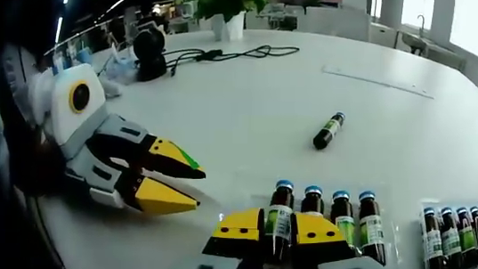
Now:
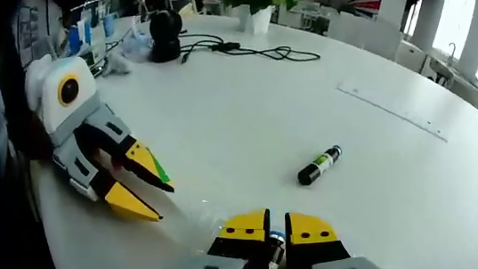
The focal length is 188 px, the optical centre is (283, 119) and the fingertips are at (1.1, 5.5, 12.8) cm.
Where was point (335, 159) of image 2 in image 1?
[341, 123]
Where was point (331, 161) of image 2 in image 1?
[338, 125]
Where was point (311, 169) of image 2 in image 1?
[324, 133]
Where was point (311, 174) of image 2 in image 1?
[324, 137]
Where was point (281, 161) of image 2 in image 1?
[293, 134]
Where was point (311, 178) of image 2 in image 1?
[326, 140]
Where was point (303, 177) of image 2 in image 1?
[318, 142]
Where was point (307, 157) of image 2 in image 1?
[315, 125]
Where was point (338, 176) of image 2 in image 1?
[348, 137]
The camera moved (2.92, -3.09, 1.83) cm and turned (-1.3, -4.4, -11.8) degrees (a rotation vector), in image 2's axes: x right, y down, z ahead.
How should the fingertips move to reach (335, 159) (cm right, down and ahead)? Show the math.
In image 1: (341, 123)
Lens distortion: small
Corrected for the turn = (341, 123) rotated by (1.3, 4.4, 11.8) degrees = (355, 132)
Shift in y = 132 − 159 = -27 px
Pixels from centre = 132 − 119 = 13 px
Depth = (focal length × move down − pixels from centre × move ahead) ÷ shift = (188 × (-3.09) − 13 × 1.83) ÷ (-27) = (-580.92 − 23.79) ÷ (-27) = -604.71 ÷ (-27) = 22.4 cm
Right of the camera ≈ 6.4 cm
Down from the camera ≈ 5.0 cm
From the fingertips = (right, down, depth) − fingertips = (6.4, 5.0, 22.4) − (1.1, 5.5, 12.8) = (5.3, -0.5, 9.6) cm
Is that point where the fingertips would close? no
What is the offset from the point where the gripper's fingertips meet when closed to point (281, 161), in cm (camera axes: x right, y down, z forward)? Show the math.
In image 1: (293, 134)
Lens distortion: small
Corrected for the turn = (293, 134) rotated by (1.3, 4.4, 11.8) degrees = (305, 133)
Shift in y = 133 − 161 = -28 px
Pixels from centre = 133 − 119 = 14 px
Depth = (focal length × move down − pixels from centre × move ahead) ÷ shift = (188 × (-3.09) − 14 × 1.83) ÷ (-28) = (-580.92 − 25.62) ÷ (-28) = -606.54 ÷ (-28) = 21.7 cm
Right of the camera ≈ -0.2 cm
Down from the camera ≈ 5.0 cm
From the fingertips = (right, down, depth) − fingertips = (-0.2, 5.0, 21.7) − (1.1, 5.5, 12.8) = (-1.3, -0.5, 8.9) cm
Is that point where the fingertips would close? no
